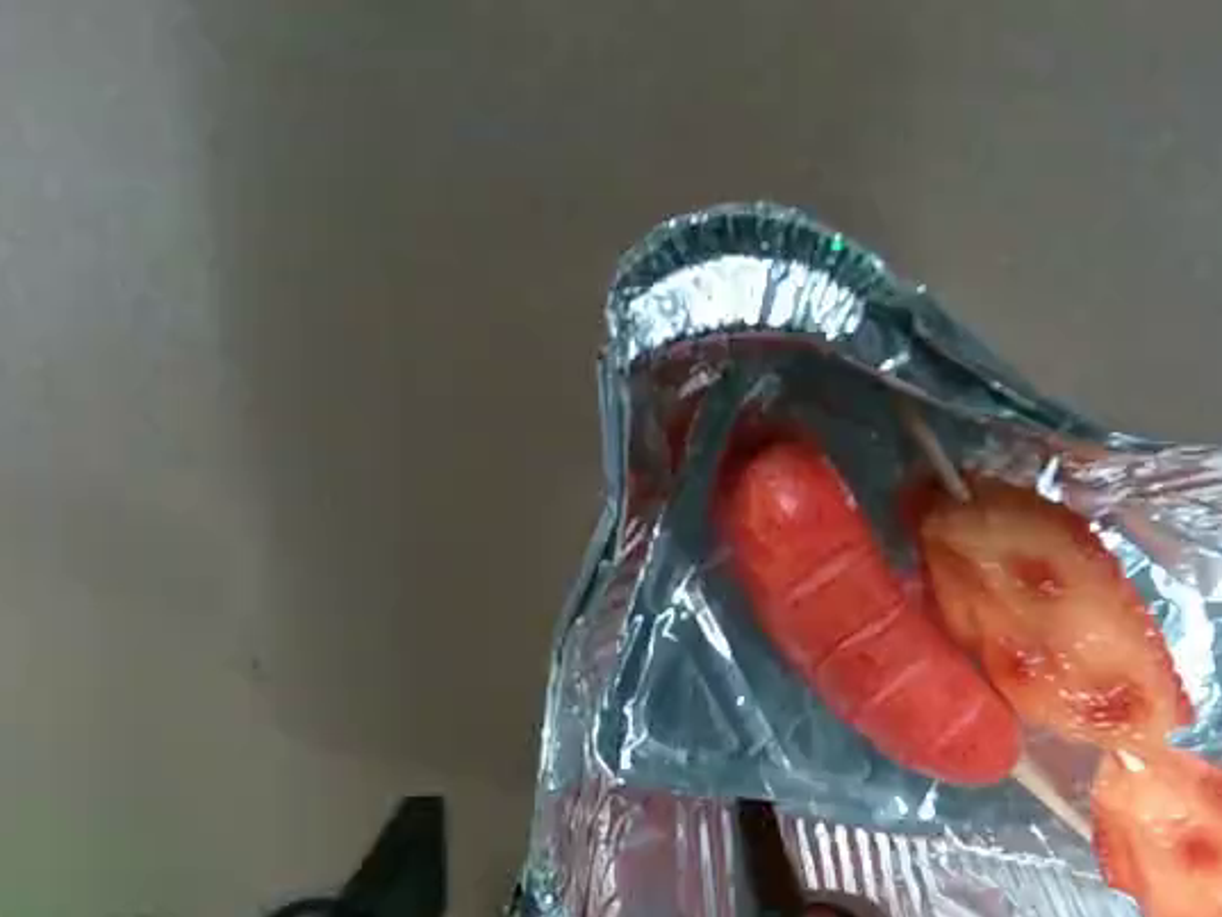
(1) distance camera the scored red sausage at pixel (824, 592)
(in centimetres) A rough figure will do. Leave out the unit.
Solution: 18
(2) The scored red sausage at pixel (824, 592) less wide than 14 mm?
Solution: No.
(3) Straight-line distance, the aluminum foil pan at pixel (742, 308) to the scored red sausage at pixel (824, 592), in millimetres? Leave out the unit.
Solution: 68
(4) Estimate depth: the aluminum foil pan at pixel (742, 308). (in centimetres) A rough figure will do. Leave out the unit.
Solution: 13
